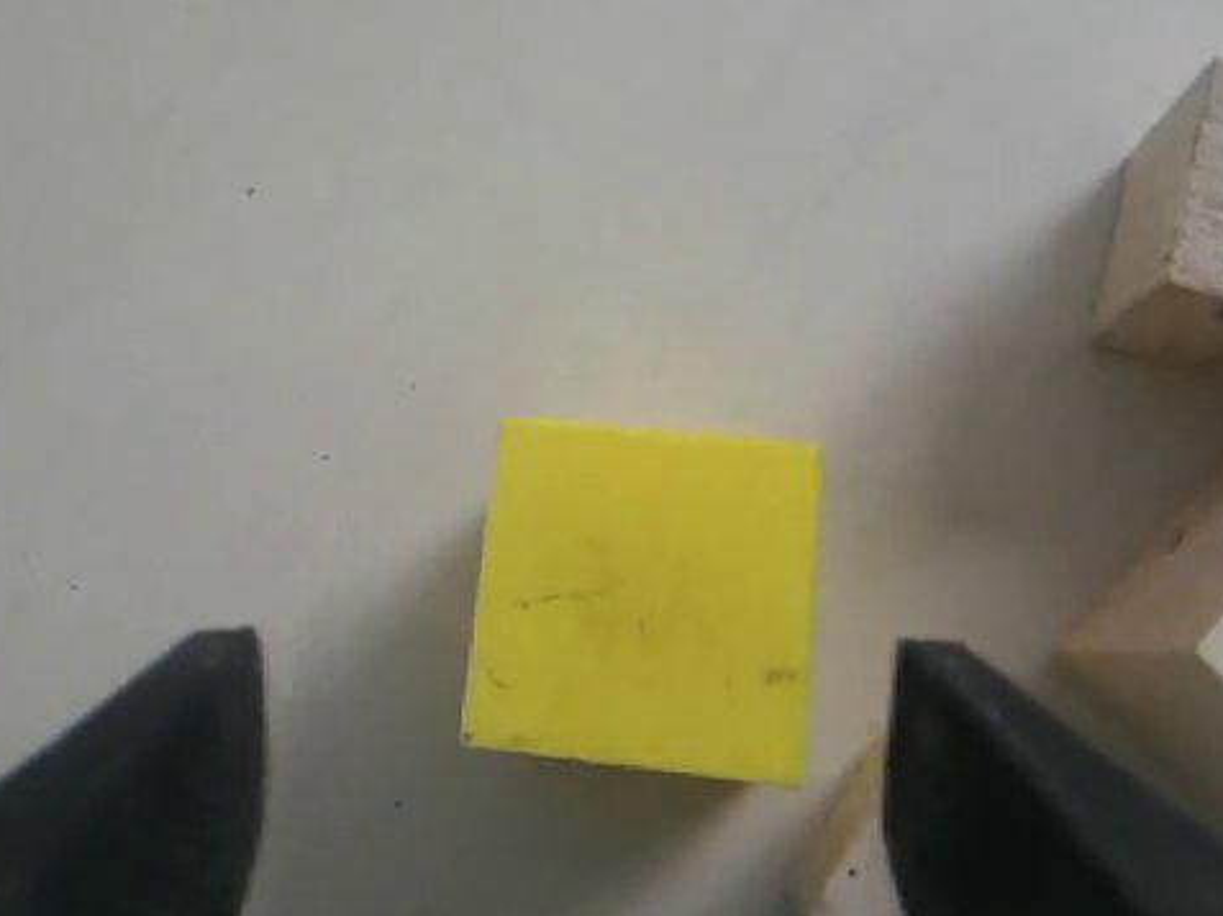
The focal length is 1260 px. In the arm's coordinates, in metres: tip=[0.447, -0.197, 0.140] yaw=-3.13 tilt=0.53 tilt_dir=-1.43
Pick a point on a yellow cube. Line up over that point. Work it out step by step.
Yellow cube: pixel (644, 596)
Going straight down, the gripper lands at: (627, 669)
Gap right in the picture ≈ 0.003 m
Gap up in the picture ≈ 0.013 m
Picture right, in the arm's axes = (cos(yaw), sin(yaw)) = (cos(-3.13), sin(-3.13)) = (-1.000, -0.012)
Picture up, in the arm's axes = (-sin(yaw), cos(yaw)) = (0.012, -1.000)
Move = gap right * picture right + gap up * picture up = 0.003 * (-1.000, -0.012) + 0.013 * (0.012, -1.000) = (-0.003, -0.013) m
New position = tip + move = (0.447, -0.197) + (-0.003, -0.013) = (0.444, -0.210) m
Length of the move = sqrt((-0.003)^2 + (-0.013)^2) = 0.013 m
Lined up to begin with (within 0.02 m)? 0.013 < 0.02, so yes
